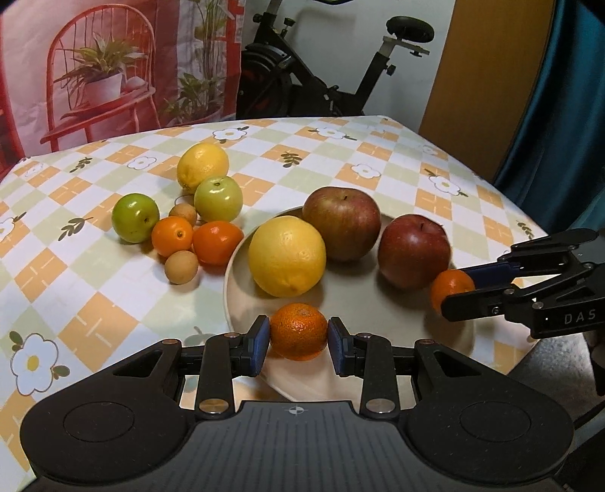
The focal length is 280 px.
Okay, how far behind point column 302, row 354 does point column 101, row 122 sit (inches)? 20.0 inches.
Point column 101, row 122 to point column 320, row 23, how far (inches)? 46.5 inches.
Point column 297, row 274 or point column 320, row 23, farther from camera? Point column 320, row 23.
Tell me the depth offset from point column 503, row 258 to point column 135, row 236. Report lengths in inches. 1.7 inches.
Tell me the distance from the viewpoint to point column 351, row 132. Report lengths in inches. 19.4 inches.
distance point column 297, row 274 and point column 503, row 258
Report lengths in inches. 6.3 inches.
